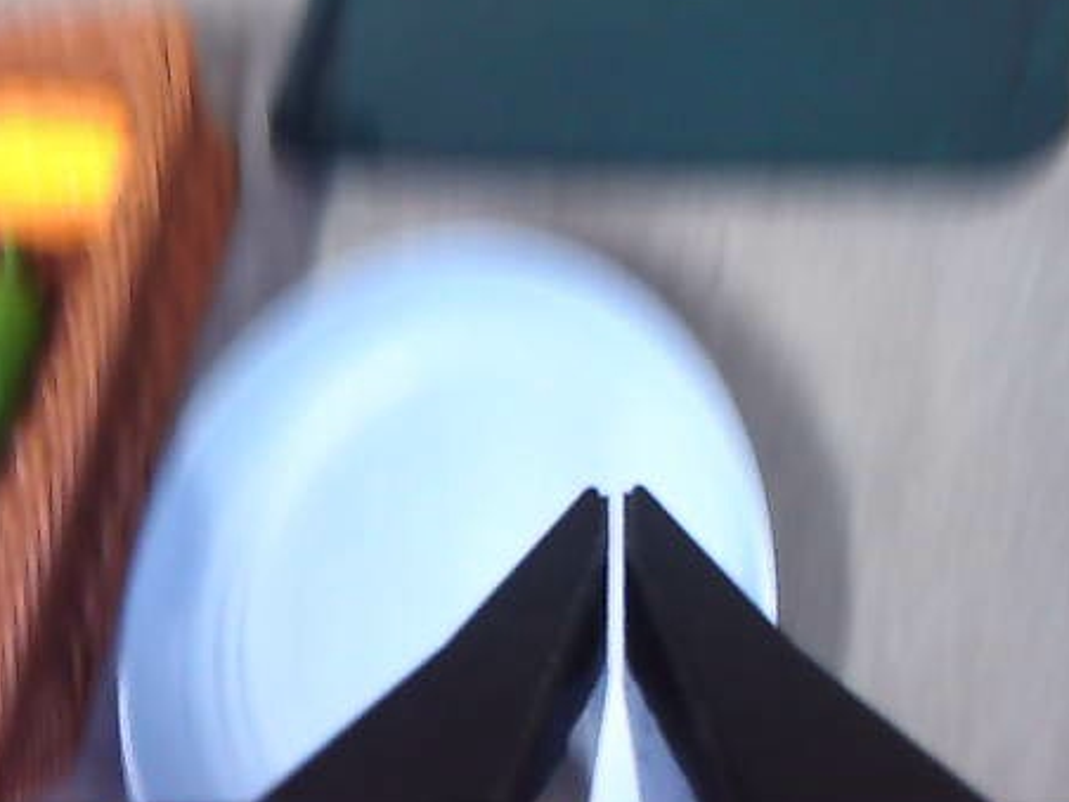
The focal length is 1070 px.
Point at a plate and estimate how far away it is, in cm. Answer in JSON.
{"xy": [393, 431], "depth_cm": 32.3}
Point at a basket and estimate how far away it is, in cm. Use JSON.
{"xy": [41, 547], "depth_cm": 29.5}
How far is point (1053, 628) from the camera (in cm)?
22.8
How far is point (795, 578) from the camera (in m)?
0.255
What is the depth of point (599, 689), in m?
0.099
